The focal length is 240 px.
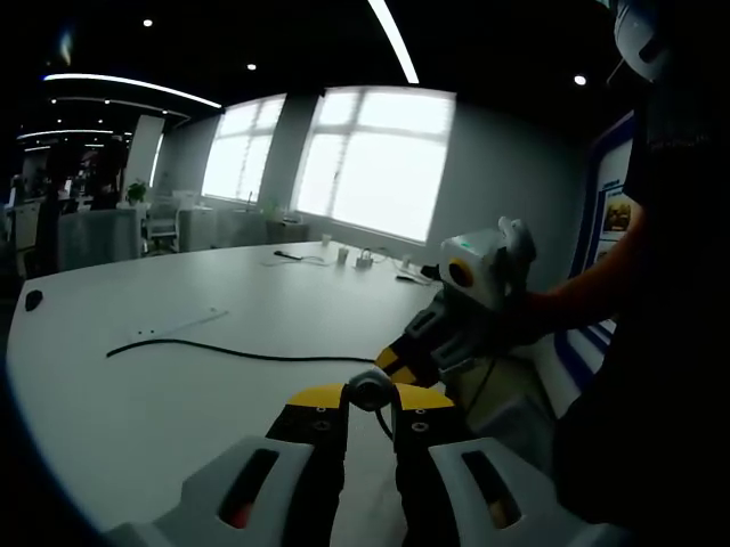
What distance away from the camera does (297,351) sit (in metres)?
0.51

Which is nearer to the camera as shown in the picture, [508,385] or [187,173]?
[508,385]

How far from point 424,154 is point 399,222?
822 millimetres

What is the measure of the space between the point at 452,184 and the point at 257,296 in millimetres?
2175

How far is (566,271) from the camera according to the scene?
1.84 metres

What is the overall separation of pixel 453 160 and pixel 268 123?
2846mm

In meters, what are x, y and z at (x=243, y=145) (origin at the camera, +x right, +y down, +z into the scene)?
(-2.121, -2.221, 3.243)

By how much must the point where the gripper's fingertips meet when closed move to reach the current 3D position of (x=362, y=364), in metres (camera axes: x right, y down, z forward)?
(-0.019, 0.141, 0.411)

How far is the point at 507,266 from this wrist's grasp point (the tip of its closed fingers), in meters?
0.14

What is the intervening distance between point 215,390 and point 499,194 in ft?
8.31

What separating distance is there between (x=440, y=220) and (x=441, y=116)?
1225mm

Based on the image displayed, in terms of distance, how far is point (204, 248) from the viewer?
3.06 metres

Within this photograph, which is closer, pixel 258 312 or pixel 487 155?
pixel 258 312

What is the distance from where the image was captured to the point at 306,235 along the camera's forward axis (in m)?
2.92

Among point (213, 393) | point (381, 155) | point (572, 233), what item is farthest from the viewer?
point (381, 155)

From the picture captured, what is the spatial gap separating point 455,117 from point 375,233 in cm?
160.9

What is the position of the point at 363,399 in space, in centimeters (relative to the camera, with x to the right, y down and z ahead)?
(-0.3, 6.1, 11.0)

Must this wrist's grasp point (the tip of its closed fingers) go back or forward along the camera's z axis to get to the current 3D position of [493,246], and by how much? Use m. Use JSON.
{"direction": "forward", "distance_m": 0.057}

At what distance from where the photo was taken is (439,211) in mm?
2327

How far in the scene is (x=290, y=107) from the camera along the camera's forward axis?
280.6 centimetres

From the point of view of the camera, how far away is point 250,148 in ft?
10.46

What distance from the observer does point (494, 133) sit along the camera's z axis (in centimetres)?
195.0

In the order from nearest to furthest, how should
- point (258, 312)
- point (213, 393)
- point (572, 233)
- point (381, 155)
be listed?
point (213, 393)
point (258, 312)
point (572, 233)
point (381, 155)

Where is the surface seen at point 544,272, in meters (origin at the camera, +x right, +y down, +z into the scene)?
(1.753, -0.037, 1.954)

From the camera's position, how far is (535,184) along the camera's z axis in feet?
6.12

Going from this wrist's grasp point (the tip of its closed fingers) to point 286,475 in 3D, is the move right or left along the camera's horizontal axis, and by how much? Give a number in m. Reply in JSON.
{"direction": "left", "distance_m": 0.024}

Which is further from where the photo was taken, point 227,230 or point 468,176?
point 468,176
